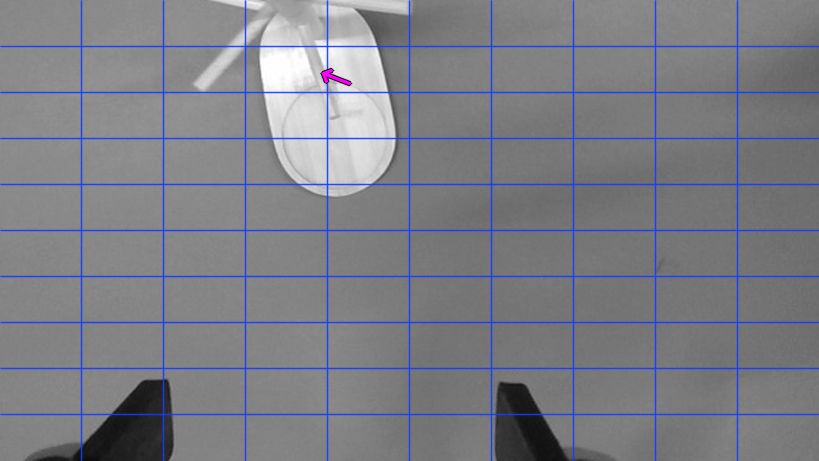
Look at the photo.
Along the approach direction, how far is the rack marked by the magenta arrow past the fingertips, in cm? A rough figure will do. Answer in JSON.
{"value_cm": 35}
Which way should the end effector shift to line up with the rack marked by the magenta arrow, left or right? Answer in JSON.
{"value": "left"}
